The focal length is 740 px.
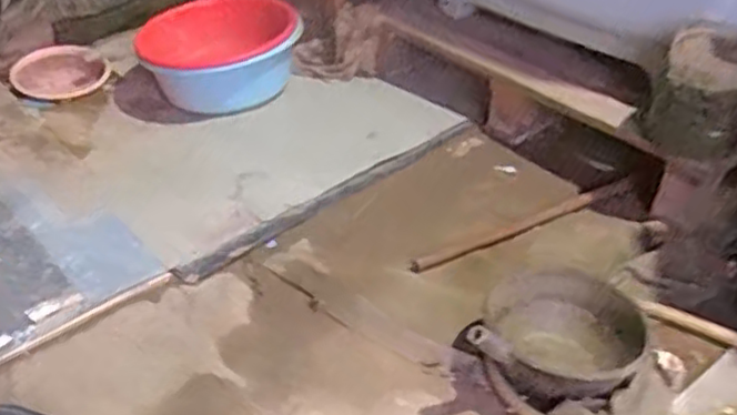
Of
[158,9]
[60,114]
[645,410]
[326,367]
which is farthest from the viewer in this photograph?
[158,9]

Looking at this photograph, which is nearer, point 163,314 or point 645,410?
point 645,410

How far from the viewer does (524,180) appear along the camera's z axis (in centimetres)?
149.2

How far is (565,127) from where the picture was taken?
5.109ft

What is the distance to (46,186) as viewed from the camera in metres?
1.446

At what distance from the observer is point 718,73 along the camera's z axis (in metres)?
1.221

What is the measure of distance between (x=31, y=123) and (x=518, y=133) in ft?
3.599

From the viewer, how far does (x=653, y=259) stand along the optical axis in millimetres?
1285

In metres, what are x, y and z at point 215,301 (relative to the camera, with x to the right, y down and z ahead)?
(-0.251, 0.154, 1.197)

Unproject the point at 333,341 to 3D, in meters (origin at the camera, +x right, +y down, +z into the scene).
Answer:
(-0.055, 0.210, 1.157)

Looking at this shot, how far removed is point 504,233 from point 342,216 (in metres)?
0.294

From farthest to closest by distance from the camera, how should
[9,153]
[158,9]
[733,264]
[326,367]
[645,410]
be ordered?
[158,9] → [9,153] → [733,264] → [326,367] → [645,410]

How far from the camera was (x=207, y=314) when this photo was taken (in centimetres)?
117.1

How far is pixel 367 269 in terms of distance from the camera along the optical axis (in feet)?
4.182

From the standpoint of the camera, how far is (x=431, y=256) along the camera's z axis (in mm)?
1290

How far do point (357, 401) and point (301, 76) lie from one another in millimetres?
988

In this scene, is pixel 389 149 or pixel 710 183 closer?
pixel 710 183

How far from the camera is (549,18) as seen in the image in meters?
1.518

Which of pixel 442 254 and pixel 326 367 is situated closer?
pixel 326 367

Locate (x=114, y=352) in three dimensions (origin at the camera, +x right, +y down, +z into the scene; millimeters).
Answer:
(-399, 228, 1120)

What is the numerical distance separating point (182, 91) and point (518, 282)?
37.25 inches

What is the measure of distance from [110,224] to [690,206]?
3.348 feet

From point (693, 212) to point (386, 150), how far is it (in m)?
0.565
